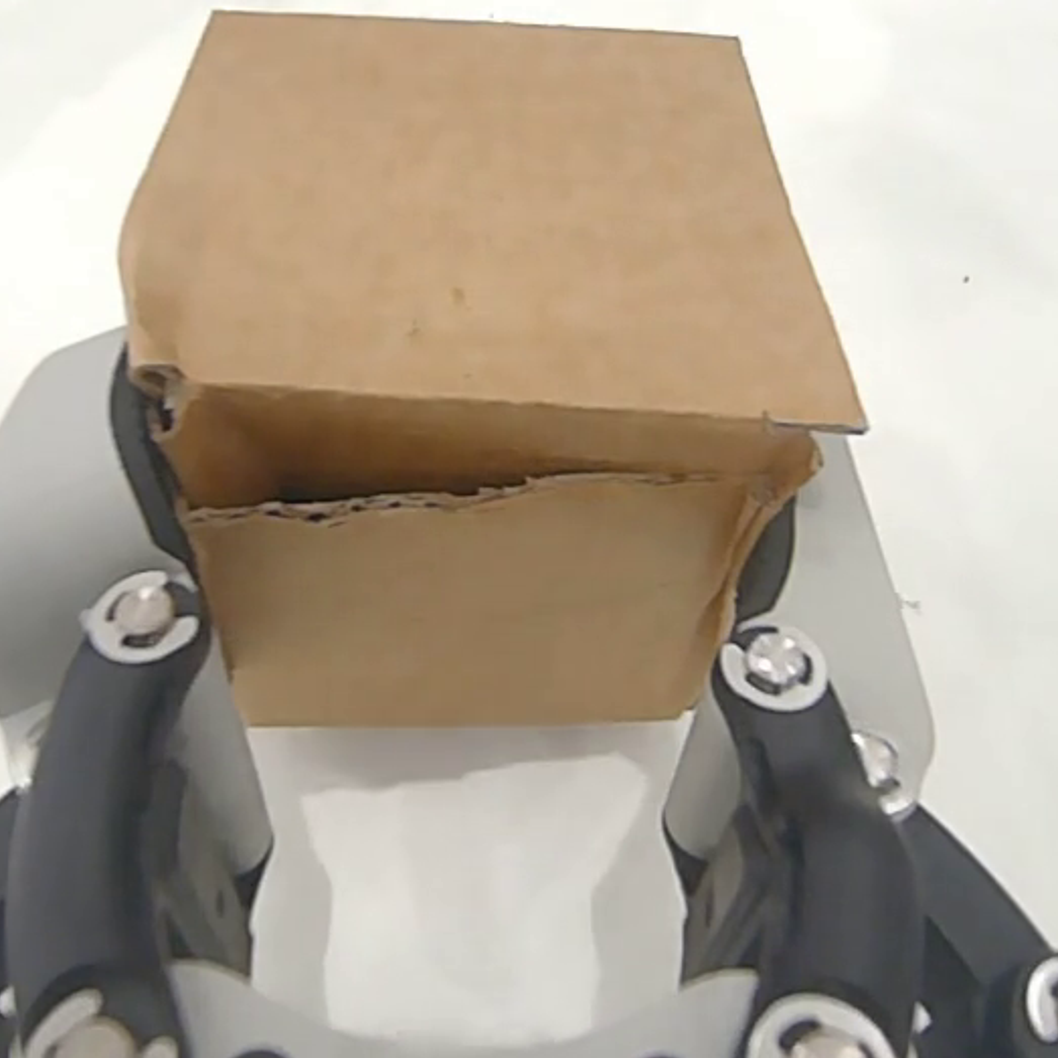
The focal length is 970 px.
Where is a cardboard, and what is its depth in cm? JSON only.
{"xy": [480, 328], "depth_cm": 10.2}
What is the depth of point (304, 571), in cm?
11.2
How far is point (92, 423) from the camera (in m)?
0.100
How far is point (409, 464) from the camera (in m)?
0.103
